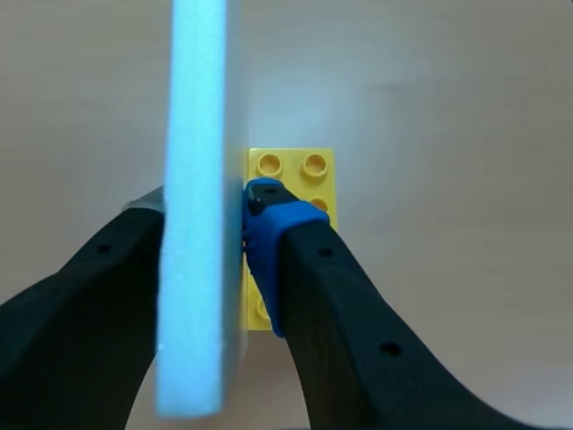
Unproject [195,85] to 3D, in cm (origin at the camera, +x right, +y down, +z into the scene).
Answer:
(-1.4, -2.1, 7.5)

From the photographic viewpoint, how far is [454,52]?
0.855ft

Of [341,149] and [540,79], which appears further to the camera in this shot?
[540,79]

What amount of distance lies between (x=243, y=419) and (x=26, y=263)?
4.31 inches

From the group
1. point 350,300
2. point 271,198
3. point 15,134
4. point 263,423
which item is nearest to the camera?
point 350,300

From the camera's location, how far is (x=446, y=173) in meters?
0.237

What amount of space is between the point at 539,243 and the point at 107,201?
200 mm

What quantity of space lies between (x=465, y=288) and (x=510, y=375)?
0.129 feet

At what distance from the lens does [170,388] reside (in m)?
0.071

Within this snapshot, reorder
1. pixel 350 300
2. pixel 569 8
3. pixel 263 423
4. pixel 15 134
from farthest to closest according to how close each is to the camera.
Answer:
pixel 569 8 → pixel 15 134 → pixel 263 423 → pixel 350 300

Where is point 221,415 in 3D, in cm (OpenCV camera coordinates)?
(-2.6, 7.8, 19.2)

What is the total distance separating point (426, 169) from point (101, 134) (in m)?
0.156

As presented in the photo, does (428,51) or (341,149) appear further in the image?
(428,51)

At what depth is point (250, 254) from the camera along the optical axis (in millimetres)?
112

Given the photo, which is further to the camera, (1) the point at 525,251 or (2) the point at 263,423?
(1) the point at 525,251

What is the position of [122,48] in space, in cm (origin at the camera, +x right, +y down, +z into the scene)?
(-8.3, -8.4, 23.7)

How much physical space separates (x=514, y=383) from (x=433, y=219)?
77 millimetres

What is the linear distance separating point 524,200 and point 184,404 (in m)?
0.214

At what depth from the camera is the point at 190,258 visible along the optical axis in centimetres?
7.4

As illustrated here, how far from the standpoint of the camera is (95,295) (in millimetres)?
78

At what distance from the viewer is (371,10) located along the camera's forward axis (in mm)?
264

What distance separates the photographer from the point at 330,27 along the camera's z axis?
257 mm

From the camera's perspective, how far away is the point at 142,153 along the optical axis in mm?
220
